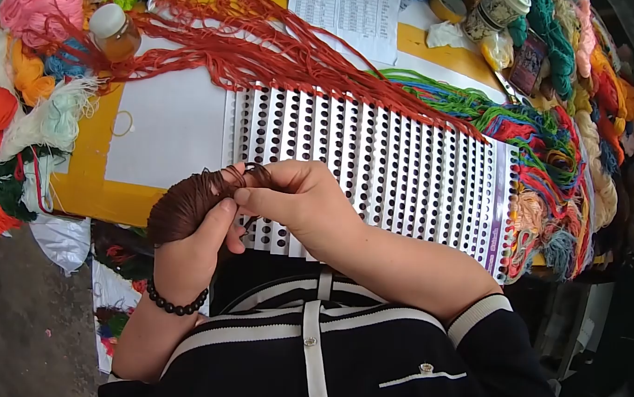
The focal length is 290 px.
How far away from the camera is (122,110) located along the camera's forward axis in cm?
38.5

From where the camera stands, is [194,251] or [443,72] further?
[443,72]

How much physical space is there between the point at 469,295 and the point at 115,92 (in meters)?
0.610

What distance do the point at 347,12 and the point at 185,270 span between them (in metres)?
0.500

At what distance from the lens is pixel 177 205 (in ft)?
0.734

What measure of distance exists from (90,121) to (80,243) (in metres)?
0.573

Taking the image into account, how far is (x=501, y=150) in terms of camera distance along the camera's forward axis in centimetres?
42.8

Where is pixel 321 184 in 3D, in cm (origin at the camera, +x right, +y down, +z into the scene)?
(0.4, -1.3, 25.7)

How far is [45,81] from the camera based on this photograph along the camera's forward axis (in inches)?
11.95

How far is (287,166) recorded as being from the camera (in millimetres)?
260

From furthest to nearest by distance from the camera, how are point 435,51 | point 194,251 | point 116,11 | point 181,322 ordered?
point 435,51 → point 116,11 → point 181,322 → point 194,251

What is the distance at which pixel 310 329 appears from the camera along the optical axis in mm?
259

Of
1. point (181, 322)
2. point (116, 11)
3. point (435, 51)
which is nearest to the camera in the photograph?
point (181, 322)

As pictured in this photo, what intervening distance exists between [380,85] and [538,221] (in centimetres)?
40.5

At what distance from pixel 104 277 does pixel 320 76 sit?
3.599 ft

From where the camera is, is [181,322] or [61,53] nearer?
[181,322]

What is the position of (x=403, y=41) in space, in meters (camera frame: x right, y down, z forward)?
(0.177, -0.299, 0.482)

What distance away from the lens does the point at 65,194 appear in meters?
0.349

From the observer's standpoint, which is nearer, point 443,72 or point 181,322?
point 181,322

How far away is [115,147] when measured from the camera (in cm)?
37.8

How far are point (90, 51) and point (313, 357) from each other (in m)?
0.598

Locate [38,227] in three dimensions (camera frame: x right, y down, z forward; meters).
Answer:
(-0.883, 0.096, 0.593)

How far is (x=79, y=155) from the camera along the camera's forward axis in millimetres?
362
